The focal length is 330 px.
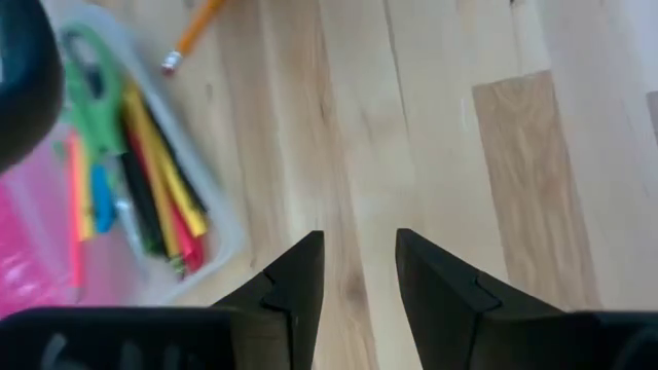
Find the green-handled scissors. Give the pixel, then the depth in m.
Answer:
(92, 84), 0.233 m

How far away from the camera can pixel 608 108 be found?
0.635 feet

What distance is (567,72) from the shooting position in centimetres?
19.9

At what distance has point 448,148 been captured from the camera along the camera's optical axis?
0.212 m

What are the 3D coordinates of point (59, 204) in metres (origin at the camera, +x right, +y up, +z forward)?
(-0.209, -0.012, 0.252)

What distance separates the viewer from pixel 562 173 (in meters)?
0.198

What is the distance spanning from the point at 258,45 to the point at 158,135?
9.8 cm

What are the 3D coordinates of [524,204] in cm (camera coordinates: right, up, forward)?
(11.8, -0.9, 20.2)

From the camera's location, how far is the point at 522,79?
20.4cm

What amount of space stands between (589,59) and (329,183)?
17.5 centimetres

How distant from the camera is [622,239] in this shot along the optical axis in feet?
0.622

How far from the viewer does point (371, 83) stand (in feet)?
0.737

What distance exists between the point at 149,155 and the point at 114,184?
0.033m

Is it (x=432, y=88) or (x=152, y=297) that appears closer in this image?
(x=432, y=88)

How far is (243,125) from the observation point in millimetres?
245

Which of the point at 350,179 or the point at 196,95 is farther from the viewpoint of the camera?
the point at 196,95

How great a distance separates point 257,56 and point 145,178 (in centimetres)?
11.9

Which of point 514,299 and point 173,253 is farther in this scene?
point 173,253
